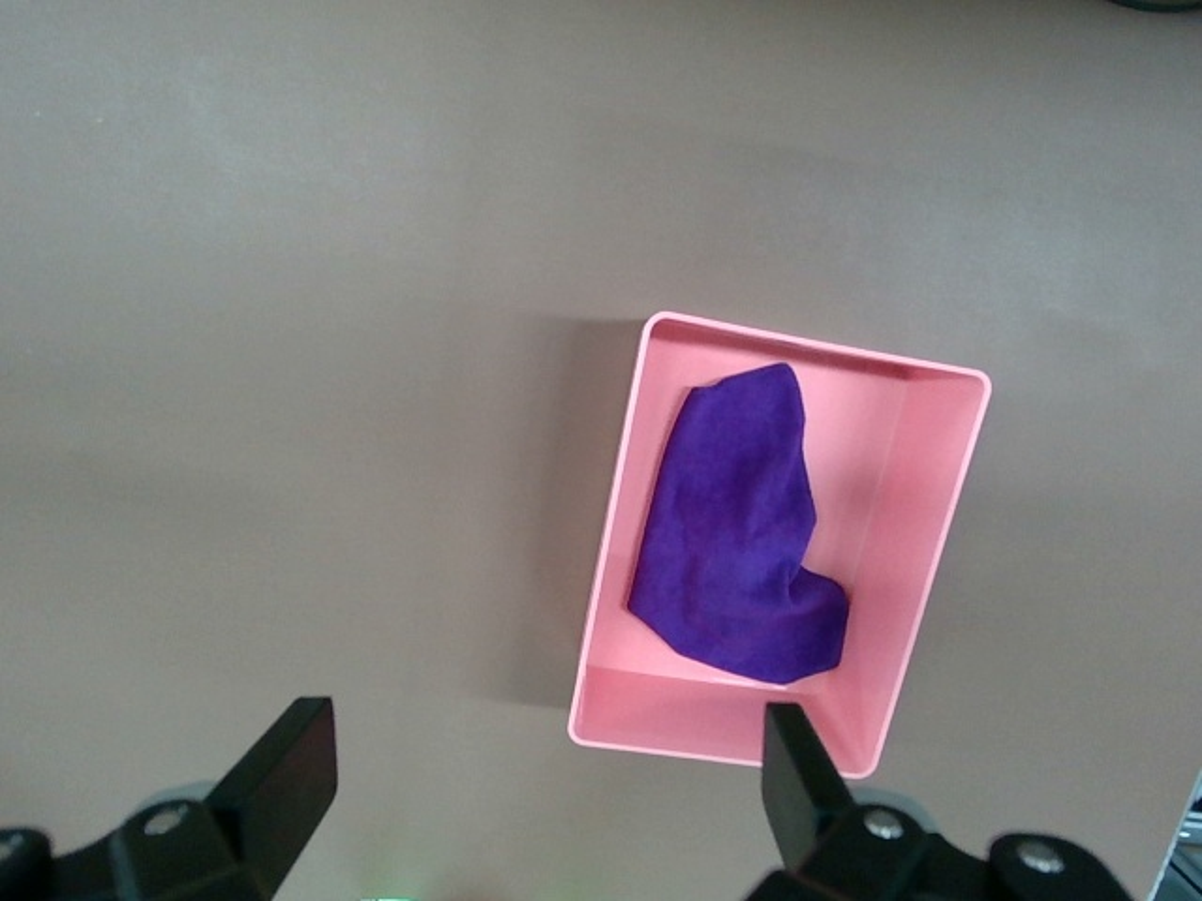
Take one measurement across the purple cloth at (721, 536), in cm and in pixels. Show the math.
Physical size: about 14.3 cm
Opposite edges: (641, 554), (814, 516)
Apparent size = sqrt((814 - 641)^2 + (554 - 516)^2) = 177 px
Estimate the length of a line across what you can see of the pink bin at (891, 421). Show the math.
Physical size: about 25.0 cm
Opposite edges: (606, 524), (931, 586)
Apparent size = sqrt((931 - 606)^2 + (586 - 524)^2) = 331 px
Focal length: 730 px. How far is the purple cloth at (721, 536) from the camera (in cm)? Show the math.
Depth = focal length * physical size / apparent size = 730 * 14.3 / 177 = 59.0 cm
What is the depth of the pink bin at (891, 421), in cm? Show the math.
Depth = focal length * physical size / apparent size = 730 * 25.0 / 331 = 55.1 cm
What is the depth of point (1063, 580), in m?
0.630
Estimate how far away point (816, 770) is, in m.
0.120
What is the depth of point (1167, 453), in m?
0.607
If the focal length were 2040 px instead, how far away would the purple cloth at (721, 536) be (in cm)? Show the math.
Depth = focal length * physical size / apparent size = 2040 * 14.3 / 177 = 164.8 cm
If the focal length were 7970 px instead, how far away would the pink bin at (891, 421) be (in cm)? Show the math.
Depth = focal length * physical size / apparent size = 7970 * 25.0 / 331 = 602.0 cm
